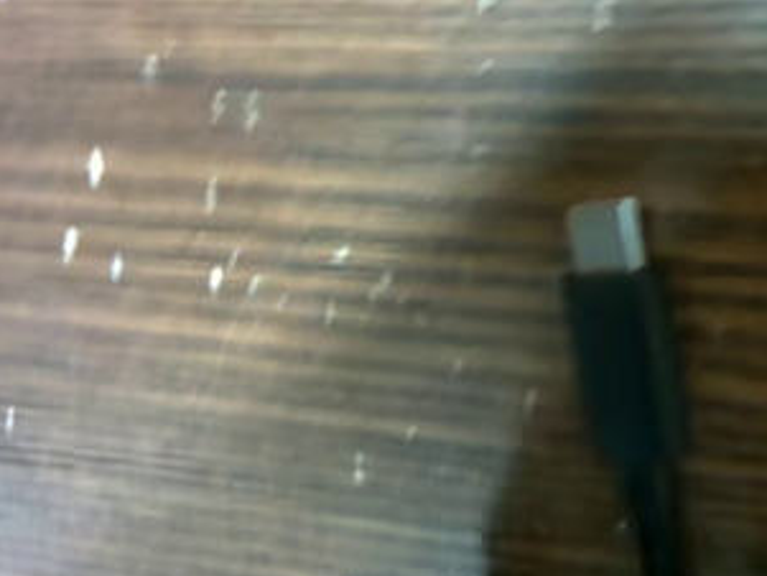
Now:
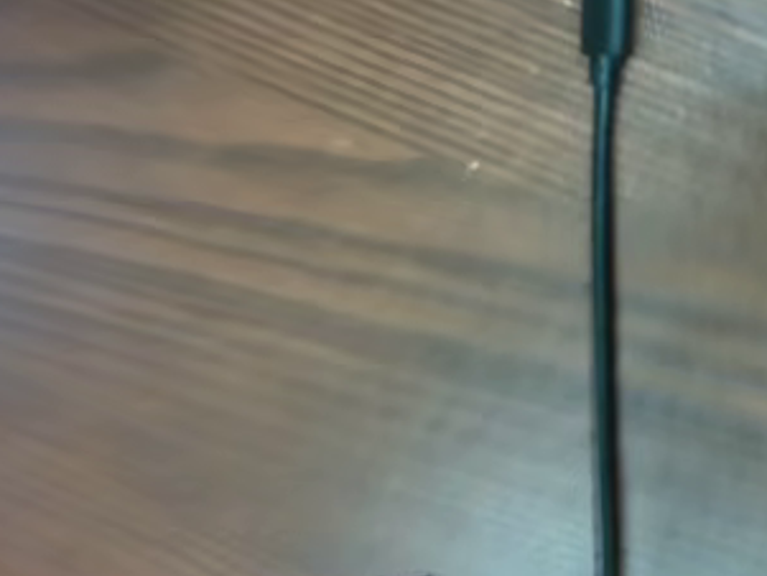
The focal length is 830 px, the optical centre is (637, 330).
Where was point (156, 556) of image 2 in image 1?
out of view
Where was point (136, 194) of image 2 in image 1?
out of view
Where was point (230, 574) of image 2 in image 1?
out of view
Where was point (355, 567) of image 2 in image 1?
out of view
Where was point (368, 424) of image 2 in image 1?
out of view
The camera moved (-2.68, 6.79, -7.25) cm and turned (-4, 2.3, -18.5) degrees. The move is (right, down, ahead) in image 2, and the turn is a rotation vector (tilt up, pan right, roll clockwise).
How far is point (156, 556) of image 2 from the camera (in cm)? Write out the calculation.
In image 1: out of view, so can't triangulate
Depth: about 23.2 cm
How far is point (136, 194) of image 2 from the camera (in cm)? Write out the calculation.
In image 1: out of view, so can't triangulate
Depth: about 20.7 cm
